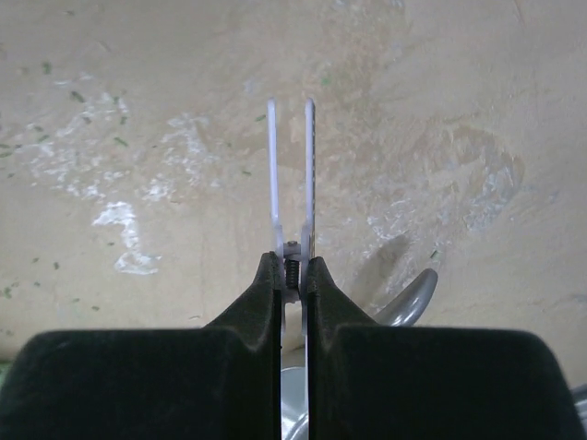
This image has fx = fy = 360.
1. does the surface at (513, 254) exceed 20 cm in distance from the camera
yes
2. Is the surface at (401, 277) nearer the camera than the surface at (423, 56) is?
no
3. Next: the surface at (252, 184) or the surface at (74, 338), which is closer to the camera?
the surface at (74, 338)
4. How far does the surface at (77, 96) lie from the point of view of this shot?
about 24.6 cm
